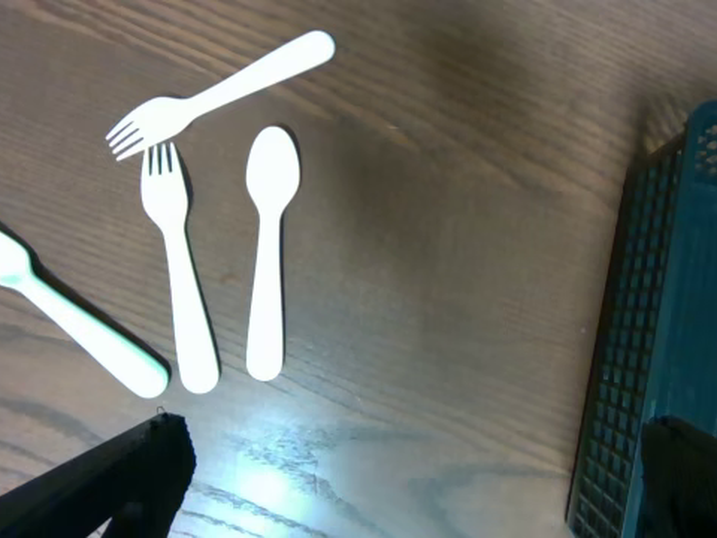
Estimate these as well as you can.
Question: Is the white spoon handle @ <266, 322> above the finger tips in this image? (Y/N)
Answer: Y

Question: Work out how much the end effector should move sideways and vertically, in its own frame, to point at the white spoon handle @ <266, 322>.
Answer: left by 9.3 centimetres, down by 9.6 centimetres

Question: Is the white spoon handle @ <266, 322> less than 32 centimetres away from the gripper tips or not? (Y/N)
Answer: Y

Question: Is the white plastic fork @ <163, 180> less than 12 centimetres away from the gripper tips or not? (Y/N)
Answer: N

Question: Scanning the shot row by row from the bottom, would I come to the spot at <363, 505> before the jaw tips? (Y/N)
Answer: Y

